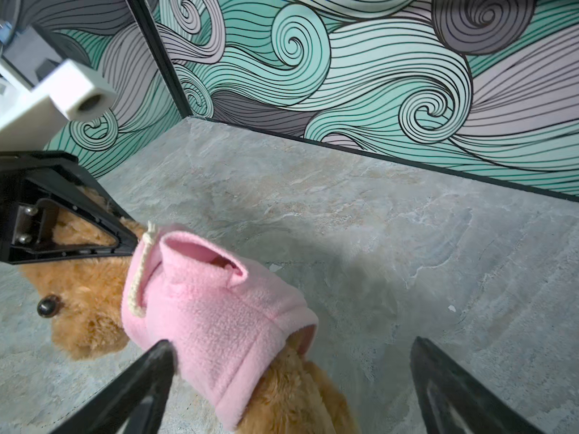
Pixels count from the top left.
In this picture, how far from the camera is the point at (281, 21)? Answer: About 19.5 inches.
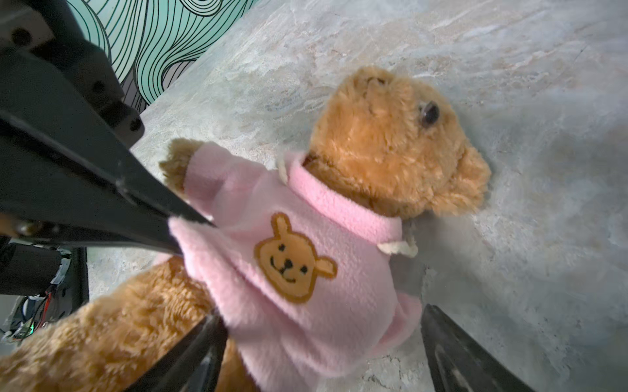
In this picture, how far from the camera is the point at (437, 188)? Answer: About 6.2 inches.
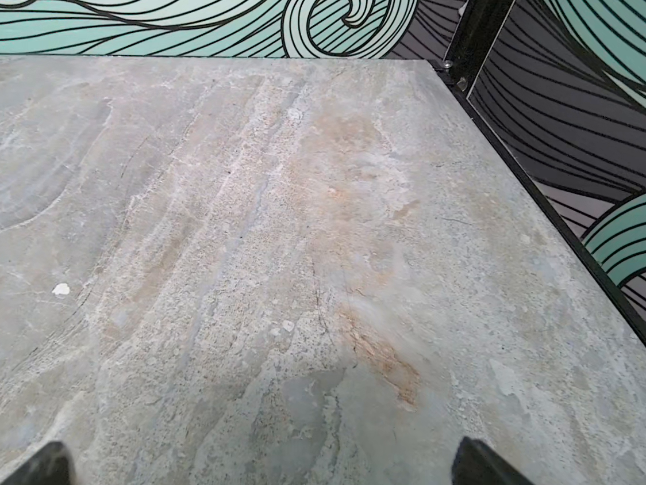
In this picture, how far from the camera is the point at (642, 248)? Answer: About 12.8 inches.
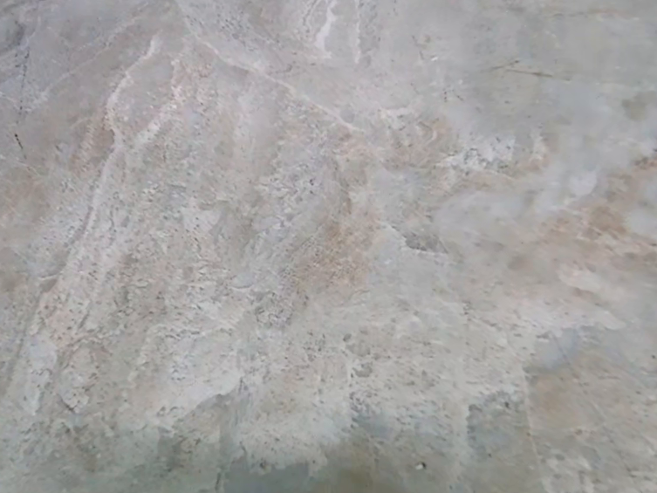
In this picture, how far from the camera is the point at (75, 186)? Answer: About 9.1 inches.
